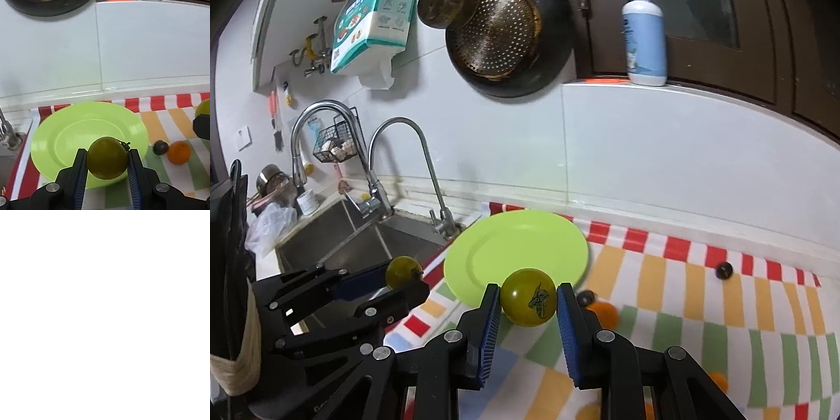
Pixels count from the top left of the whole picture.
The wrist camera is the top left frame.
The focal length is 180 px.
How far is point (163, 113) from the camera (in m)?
0.40
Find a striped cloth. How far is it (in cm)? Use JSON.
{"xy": [167, 120], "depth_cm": 38.3}
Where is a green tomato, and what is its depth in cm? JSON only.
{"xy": [107, 158], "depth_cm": 10.7}
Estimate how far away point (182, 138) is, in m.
0.33
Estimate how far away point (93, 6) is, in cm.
31.9
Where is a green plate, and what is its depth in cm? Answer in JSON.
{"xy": [65, 138], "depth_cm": 34.4}
